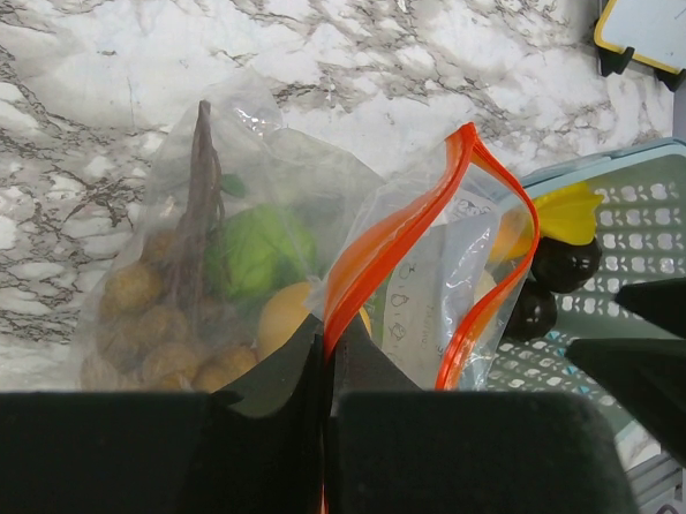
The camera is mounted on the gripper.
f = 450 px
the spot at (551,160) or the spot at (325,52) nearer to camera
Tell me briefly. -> That's the spot at (325,52).
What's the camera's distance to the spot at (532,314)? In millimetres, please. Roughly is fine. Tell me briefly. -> It's roughly 421 mm from the lens.
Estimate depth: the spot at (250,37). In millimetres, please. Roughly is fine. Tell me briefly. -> I'd say 332 mm.
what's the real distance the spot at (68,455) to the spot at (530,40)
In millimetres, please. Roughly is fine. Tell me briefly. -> 568 mm
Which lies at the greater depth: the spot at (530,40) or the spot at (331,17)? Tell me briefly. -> The spot at (530,40) is more distant.
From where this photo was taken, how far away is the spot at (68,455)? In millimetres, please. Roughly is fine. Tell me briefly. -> It's 31 mm away.
